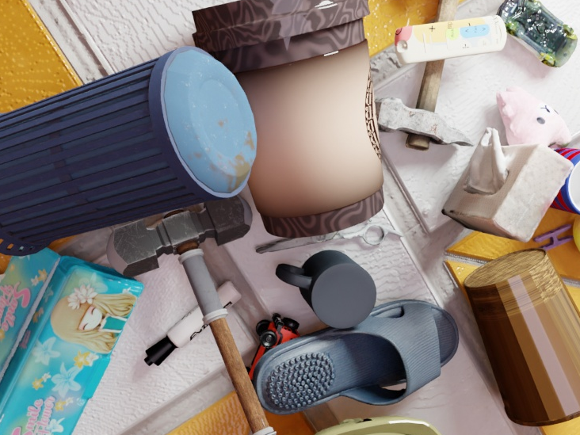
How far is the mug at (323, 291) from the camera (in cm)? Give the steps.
Opposite edges: (286, 264), (350, 328)
Actual span ≈ 9.9 cm
Span in pixels = √((350 - 286)² + (328 - 264)²) = 91 px
Focal length ≈ 730 px
Distance from the camera = focal length · actual span / span in pixels = 730 · 9.9 / 91 = 79.4 cm
